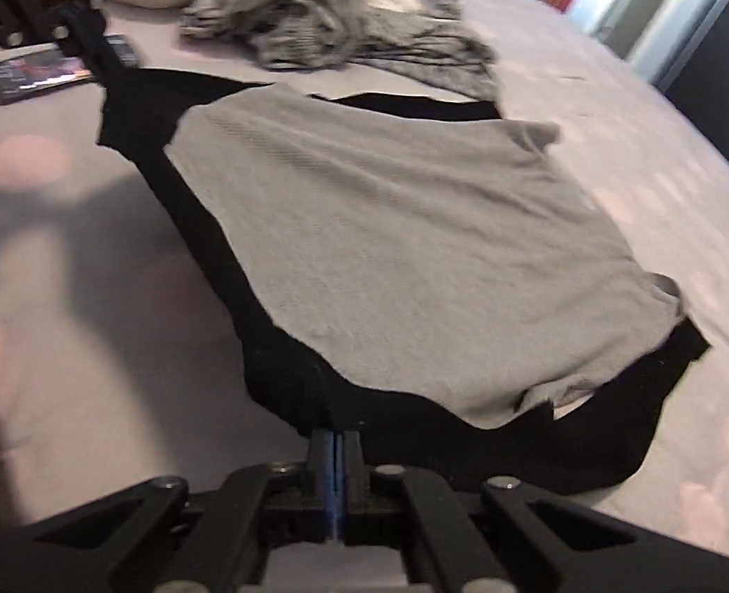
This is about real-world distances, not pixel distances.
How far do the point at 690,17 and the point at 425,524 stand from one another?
2.729 m

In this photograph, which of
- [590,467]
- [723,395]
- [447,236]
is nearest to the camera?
[590,467]

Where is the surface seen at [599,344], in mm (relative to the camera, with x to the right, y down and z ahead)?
(193, 38, 397)

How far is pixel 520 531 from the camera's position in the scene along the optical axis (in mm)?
71

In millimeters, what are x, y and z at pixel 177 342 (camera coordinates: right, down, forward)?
(-110, 26, 296)

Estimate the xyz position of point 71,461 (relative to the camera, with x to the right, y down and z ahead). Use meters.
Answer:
(-0.152, 0.084, 0.232)

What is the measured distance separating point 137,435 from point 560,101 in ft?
2.792

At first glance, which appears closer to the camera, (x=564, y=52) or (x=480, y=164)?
(x=480, y=164)

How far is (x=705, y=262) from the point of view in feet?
2.226

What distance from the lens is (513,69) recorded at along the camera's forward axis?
0.849 m

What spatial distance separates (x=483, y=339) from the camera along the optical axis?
352mm

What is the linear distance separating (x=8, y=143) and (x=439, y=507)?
0.432m

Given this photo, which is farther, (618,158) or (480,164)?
(618,158)

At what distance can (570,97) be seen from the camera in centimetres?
87.3

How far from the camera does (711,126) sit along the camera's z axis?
201.4 cm

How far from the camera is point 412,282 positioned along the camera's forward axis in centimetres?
36.1

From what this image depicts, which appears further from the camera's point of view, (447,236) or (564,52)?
(564,52)

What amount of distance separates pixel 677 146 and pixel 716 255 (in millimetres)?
437

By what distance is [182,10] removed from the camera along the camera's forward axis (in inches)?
22.08

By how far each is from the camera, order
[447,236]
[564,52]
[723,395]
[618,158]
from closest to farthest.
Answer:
[447,236], [723,395], [618,158], [564,52]

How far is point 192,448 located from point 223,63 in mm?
411

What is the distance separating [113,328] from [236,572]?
0.856ft

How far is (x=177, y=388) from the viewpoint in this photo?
278 millimetres
